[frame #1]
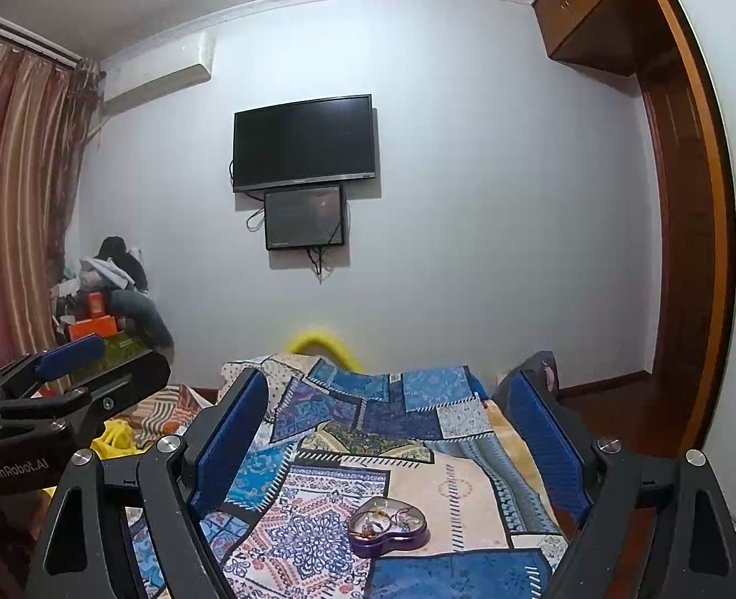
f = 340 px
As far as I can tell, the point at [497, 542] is 32 centimeters from the camera.
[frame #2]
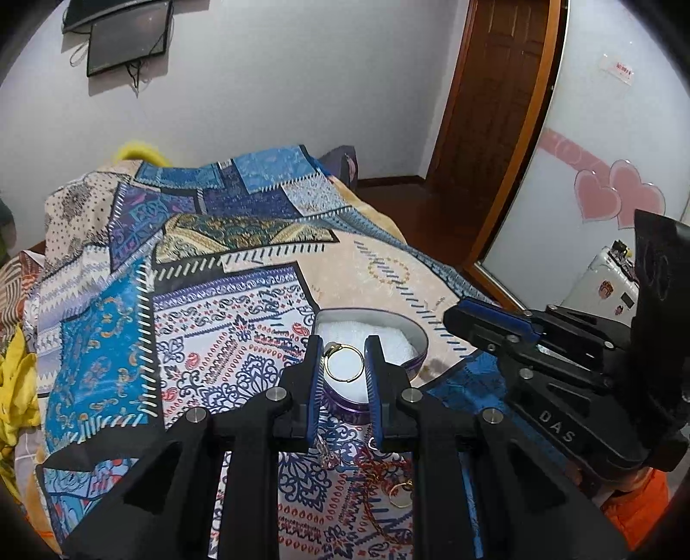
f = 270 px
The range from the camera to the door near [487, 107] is 134 centimeters.
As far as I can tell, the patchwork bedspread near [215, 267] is 27 centimeters from the camera.
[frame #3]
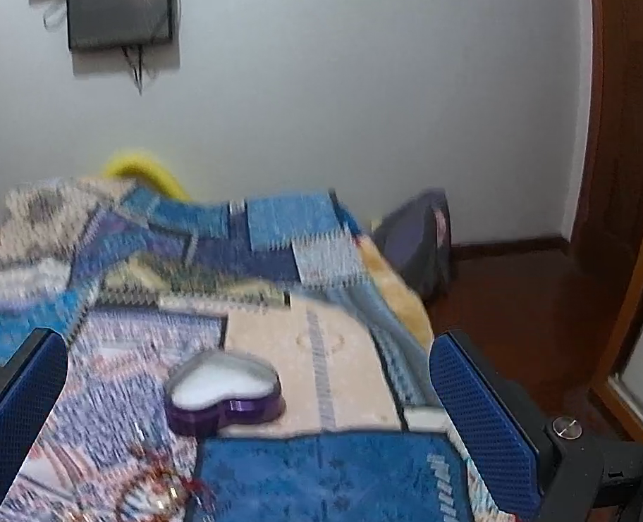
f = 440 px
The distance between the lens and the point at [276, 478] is 29 centimeters.
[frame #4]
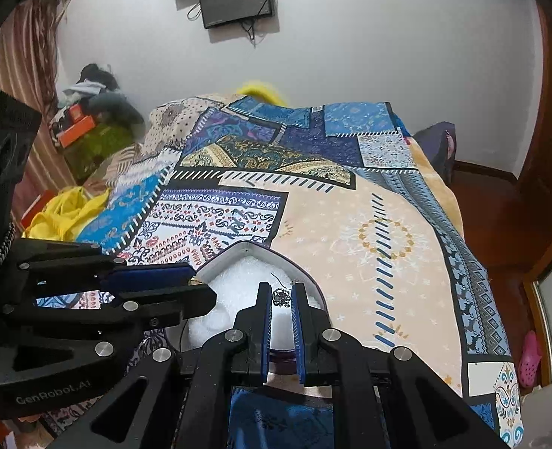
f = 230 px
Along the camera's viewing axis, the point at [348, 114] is 57 centimeters out.
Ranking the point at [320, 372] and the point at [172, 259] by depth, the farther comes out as the point at [172, 259].
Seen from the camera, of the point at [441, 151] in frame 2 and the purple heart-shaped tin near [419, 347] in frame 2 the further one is the point at [441, 151] in frame 2.
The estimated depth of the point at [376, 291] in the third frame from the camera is 74 centimeters.
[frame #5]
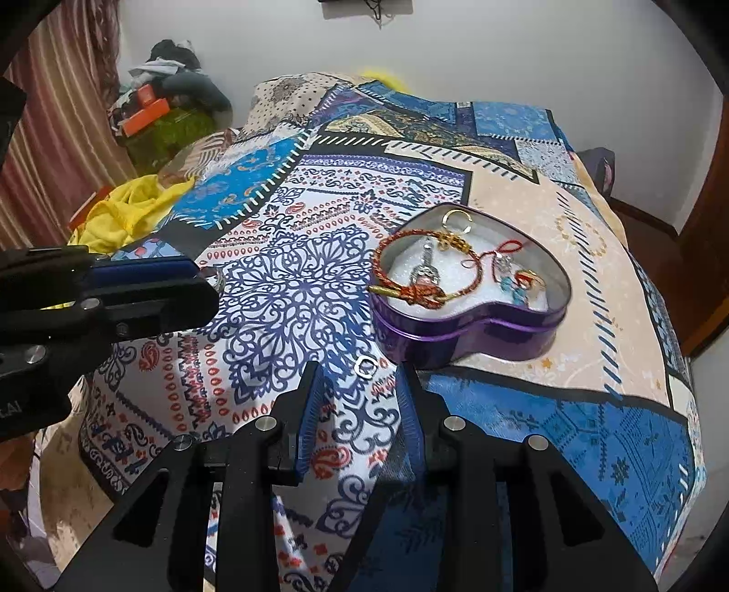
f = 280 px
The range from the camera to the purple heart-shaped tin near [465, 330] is 11 centimeters.
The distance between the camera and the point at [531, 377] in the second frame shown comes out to 9 centimeters.
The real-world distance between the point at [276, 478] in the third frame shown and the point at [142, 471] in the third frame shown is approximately 10 centimeters.
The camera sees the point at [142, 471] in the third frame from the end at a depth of 29 centimeters.
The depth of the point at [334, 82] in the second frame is 120 centimeters.
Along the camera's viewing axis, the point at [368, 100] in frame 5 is 48 centimeters out.
